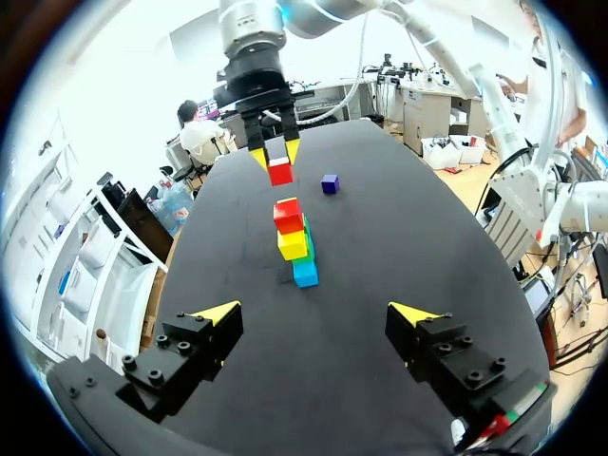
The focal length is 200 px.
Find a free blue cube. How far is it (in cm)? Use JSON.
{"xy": [305, 271], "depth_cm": 28.0}
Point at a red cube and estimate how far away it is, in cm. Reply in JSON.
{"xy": [288, 218], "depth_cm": 23.8}
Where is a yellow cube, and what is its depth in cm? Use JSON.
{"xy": [292, 244], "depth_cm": 24.4}
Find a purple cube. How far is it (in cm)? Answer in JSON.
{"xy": [330, 182], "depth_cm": 41.6}
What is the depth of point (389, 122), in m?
2.369
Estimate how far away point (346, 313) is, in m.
0.256
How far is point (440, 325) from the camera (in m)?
0.070
